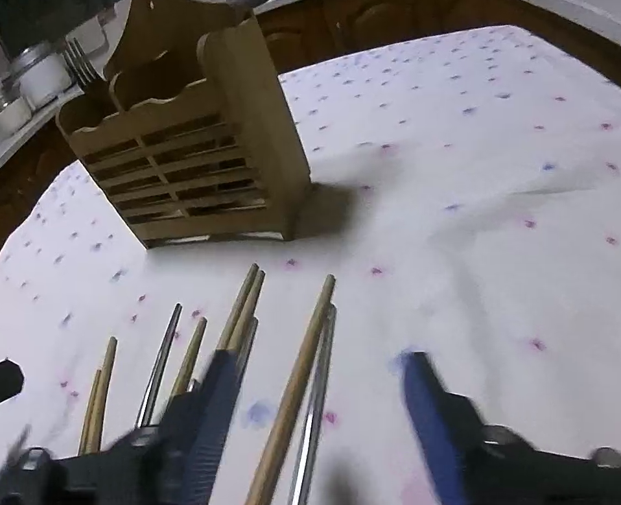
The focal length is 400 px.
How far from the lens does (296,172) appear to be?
0.272 metres

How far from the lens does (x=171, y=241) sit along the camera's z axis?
30.7cm

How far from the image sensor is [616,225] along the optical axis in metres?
0.174

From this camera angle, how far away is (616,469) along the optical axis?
0.057m

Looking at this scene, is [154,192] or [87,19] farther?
[87,19]

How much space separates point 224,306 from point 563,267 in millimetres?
192

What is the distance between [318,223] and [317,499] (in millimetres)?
171

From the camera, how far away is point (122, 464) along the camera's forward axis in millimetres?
68

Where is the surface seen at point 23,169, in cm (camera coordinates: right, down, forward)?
(-98.8, -28.7, 109.1)

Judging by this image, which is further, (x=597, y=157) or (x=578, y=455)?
(x=597, y=157)

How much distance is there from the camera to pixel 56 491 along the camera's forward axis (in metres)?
0.062

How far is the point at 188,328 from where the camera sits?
23.2 cm

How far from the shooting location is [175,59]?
0.243 metres

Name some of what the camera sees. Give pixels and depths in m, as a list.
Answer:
- wooden utensil holder (193, 154): 0.231 m
- metal chopstick (309, 434): 0.162 m

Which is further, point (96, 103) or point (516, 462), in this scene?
point (96, 103)

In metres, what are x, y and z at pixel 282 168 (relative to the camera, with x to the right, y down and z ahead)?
(-0.018, -0.053, 0.252)

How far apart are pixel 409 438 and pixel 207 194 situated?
189mm

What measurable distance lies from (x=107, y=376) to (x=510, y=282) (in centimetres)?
24.0
